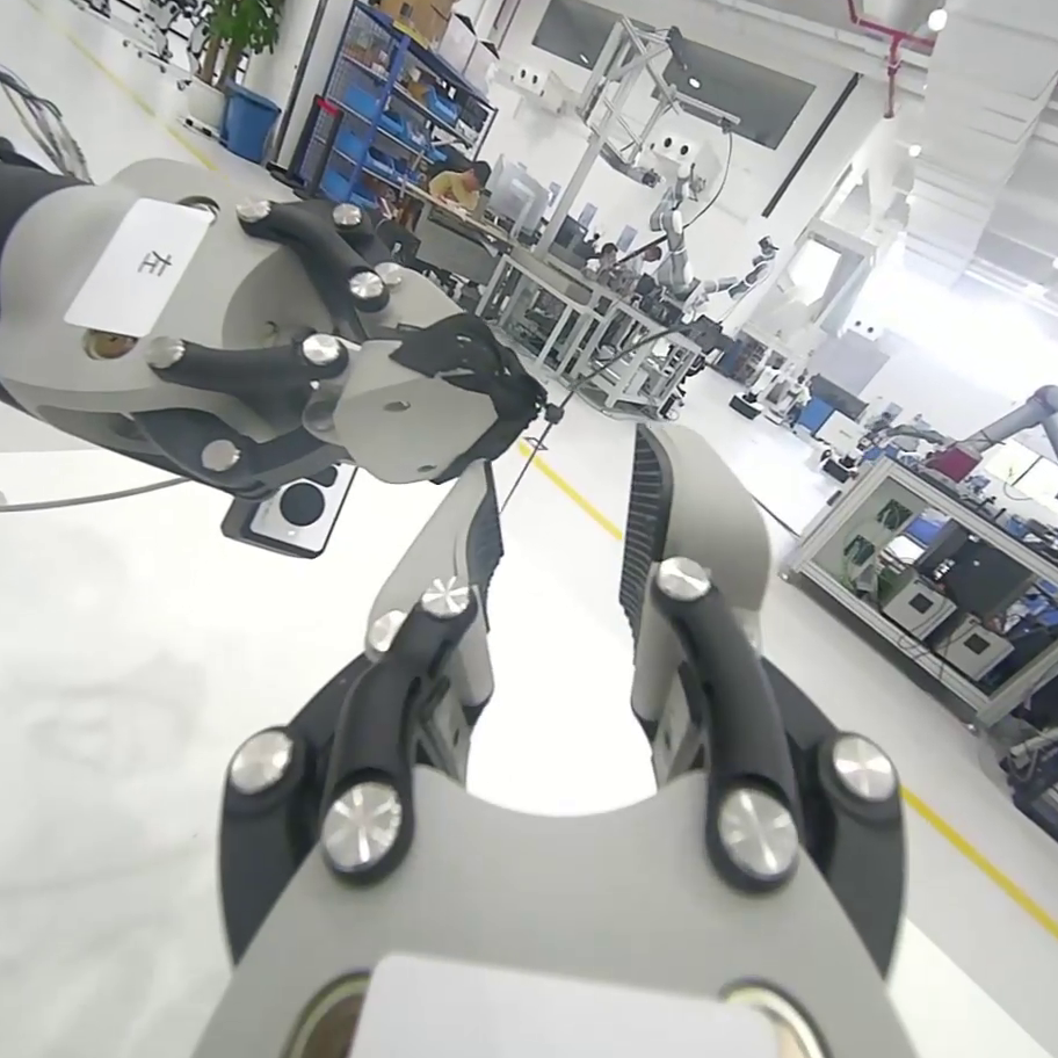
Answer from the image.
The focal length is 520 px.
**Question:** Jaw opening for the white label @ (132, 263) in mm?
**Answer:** ~19 mm.

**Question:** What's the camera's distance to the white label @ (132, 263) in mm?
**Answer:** ~125 mm.

